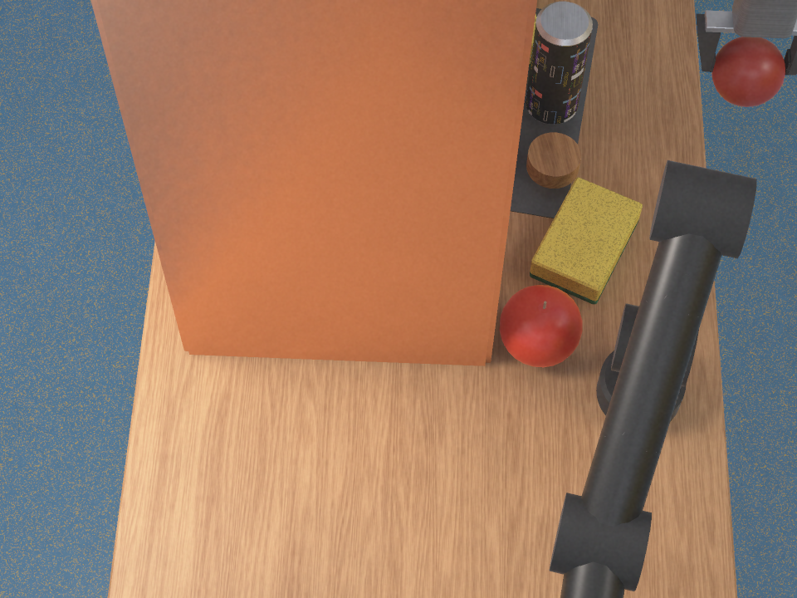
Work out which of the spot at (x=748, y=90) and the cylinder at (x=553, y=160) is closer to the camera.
the spot at (x=748, y=90)
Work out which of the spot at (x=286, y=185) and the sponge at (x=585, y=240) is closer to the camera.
the spot at (x=286, y=185)
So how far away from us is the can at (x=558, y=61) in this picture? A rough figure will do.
about 1.4 meters
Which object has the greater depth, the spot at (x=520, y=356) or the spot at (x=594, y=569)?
the spot at (x=520, y=356)
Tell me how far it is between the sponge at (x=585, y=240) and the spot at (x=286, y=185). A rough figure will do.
about 0.4 meters
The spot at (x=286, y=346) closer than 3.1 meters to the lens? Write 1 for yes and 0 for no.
1
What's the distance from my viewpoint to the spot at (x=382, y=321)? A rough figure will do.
about 1.3 meters
